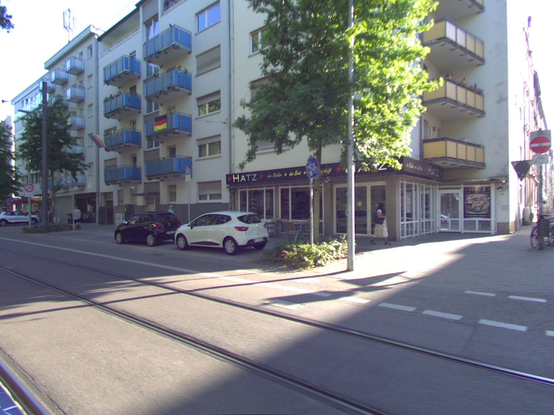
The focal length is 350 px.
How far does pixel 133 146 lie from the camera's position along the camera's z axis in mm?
26497

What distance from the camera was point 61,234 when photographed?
24097 millimetres

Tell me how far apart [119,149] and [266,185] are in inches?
577

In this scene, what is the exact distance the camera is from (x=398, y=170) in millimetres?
14040

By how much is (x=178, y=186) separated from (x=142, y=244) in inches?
365

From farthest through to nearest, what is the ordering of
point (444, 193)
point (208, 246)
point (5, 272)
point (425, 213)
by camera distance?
point (444, 193) → point (425, 213) → point (208, 246) → point (5, 272)

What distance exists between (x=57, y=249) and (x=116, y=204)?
50.4 feet

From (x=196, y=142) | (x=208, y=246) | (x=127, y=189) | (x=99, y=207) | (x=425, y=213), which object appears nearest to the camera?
(x=208, y=246)

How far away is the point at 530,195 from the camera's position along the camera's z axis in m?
32.3

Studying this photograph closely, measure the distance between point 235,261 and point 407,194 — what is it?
28.5 ft

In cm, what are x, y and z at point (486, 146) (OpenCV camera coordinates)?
(1113, -319, 1915)

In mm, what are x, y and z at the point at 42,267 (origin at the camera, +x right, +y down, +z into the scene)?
(-6739, 1680, 9514)

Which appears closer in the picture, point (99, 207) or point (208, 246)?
point (208, 246)

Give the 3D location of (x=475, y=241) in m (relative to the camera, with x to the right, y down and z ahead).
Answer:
(8.43, 1.42, 15.27)

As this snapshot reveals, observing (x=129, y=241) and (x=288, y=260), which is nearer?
(x=288, y=260)

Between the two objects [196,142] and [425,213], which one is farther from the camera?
[196,142]

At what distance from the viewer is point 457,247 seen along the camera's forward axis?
13128 millimetres

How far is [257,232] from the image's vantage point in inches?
470

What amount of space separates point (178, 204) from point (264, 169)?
8042mm

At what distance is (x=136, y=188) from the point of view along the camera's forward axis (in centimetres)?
2729

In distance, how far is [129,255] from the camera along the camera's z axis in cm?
1252

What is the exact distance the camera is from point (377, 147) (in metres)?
10.9

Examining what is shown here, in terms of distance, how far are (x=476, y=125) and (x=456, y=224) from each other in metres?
5.44
